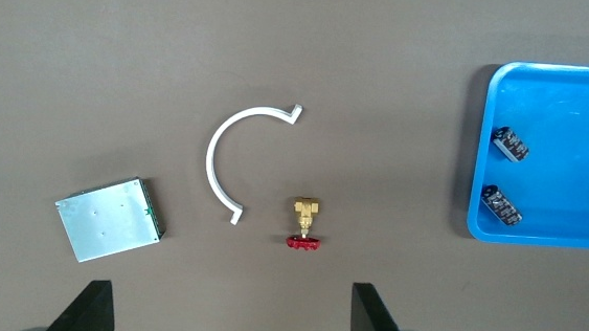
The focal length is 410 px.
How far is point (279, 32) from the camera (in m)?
0.58
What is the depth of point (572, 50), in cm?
58.0
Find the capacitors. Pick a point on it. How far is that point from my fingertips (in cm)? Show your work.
Where the fingertips would meet: at (232, 304), depth ~ 16.4 cm
Capacitors: at (512, 145), depth ~ 57.3 cm
Ahead = object depth - fingertip depth = 57.3 - 16.4 = 40.9 cm
Right of the fingertips ~ 37.3 cm
Down from the fingertips ~ -7.1 cm
Distance = sqrt(ahead**2 + right**2 + down**2) = sqrt(40.9**2 + 37.3**2 + (-7.1)**2) = 55.8 cm
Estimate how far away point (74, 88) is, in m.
0.59
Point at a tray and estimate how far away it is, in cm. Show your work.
Position in the image: (547, 105)
Edge pixels: (526, 244), (537, 64)
Apparent span = sqrt((537 - 526)**2 + (244 - 64)**2) = 180 px
Physical span ~ 26.2 cm
Distance = focal length * physical span / apparent span = 410 * 26.2 / 180 = 59.7 cm
